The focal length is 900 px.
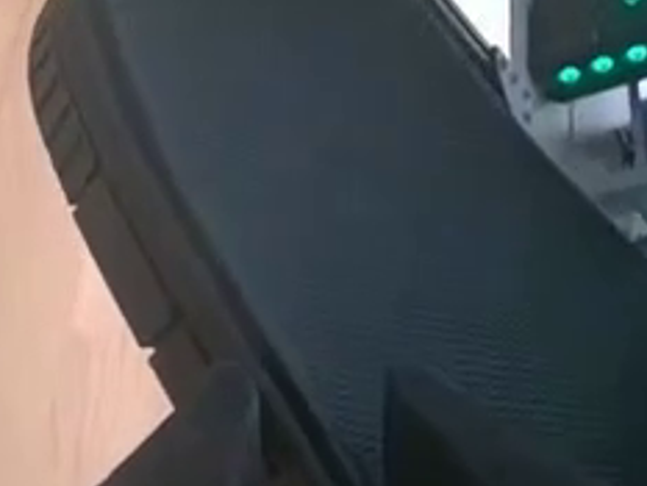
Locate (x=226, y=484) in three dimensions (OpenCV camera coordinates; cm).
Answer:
(-0.8, 2.0, 7.3)

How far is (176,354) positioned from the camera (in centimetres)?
12.2

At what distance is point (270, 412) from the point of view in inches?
4.42

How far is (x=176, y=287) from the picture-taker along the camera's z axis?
122mm

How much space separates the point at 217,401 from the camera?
92 mm

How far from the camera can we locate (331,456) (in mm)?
108

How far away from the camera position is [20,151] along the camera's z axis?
11.93 inches

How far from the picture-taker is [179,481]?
0.072 meters

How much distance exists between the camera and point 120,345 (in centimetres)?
32.8

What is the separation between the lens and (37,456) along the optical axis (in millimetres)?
284
